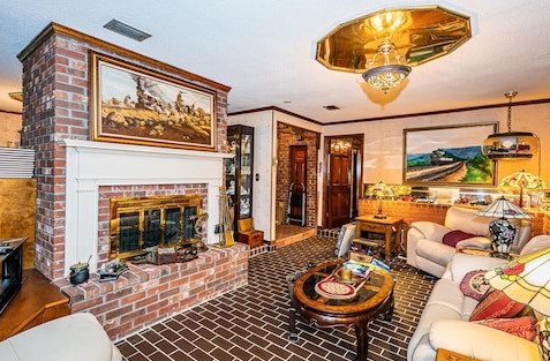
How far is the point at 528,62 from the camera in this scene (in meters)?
3.10

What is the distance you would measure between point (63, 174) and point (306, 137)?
17.5 feet

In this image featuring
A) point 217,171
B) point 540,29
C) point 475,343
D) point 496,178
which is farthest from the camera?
point 496,178

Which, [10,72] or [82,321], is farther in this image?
[10,72]

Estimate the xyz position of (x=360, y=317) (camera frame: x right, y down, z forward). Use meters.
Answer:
(0.63, 1.02, 2.09)

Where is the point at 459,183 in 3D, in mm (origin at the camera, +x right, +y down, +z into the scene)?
(3248, 84, 5202)

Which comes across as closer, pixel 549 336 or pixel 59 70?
pixel 549 336

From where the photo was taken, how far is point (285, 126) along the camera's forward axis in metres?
5.96

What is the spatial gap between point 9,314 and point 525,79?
5485mm

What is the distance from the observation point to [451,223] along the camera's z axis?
4479 mm

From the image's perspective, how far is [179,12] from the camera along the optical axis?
2.22 metres

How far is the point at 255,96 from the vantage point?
453 centimetres

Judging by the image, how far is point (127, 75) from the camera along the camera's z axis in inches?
115

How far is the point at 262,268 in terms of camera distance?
14.2 ft

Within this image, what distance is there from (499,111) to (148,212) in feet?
18.0

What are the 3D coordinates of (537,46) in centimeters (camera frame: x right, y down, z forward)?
(233, -117, 273)

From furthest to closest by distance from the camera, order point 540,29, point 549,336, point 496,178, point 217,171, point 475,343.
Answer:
point 496,178
point 217,171
point 540,29
point 475,343
point 549,336

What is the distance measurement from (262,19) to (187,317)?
274cm

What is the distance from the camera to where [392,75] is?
7.49ft

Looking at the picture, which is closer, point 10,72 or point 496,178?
point 10,72

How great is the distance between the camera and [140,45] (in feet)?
9.16

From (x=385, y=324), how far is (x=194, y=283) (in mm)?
1984

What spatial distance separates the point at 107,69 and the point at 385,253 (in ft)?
15.0
